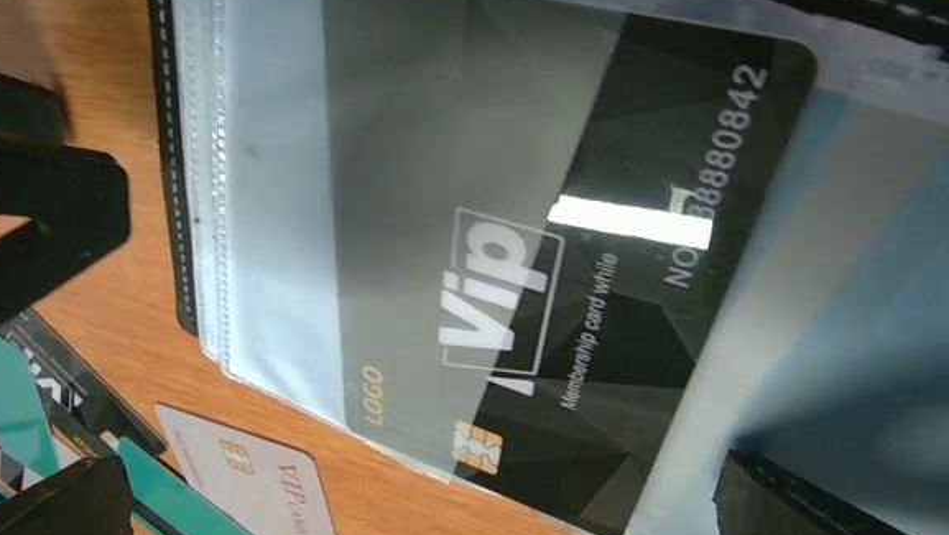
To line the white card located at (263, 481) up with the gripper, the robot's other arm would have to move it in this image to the right.
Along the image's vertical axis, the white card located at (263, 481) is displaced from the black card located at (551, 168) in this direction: down.
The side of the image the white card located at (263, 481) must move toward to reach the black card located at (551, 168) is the right.
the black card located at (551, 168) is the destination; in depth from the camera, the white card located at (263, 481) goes closer
